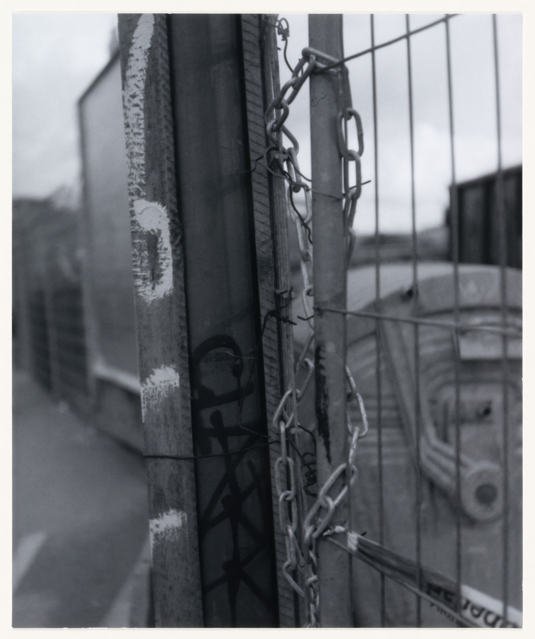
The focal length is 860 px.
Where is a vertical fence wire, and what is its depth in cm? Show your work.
Pixel: (414, 304)
Opposite edges: (405, 18), (419, 626)
Span in pixels = √((419 − 405)² + (626 − 18)²) = 608 px
Physical span ≈ 83.4 cm
Depth = focal length × physical span ÷ span in pixels = 860 × 83.4 ÷ 608 = 118.0 cm
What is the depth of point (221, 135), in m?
1.385
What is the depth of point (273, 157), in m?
1.357
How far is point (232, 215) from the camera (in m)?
1.400
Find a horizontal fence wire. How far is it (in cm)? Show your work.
Pixel: (431, 321)
Opposite edges: (318, 308), (521, 333)
Span in pixels = √((521 − 318)² + (333 − 308)²) = 205 px
Physical span ≈ 25.9 cm
Depth = focal length × physical span ÷ span in pixels = 860 × 25.9 ÷ 205 = 108.7 cm
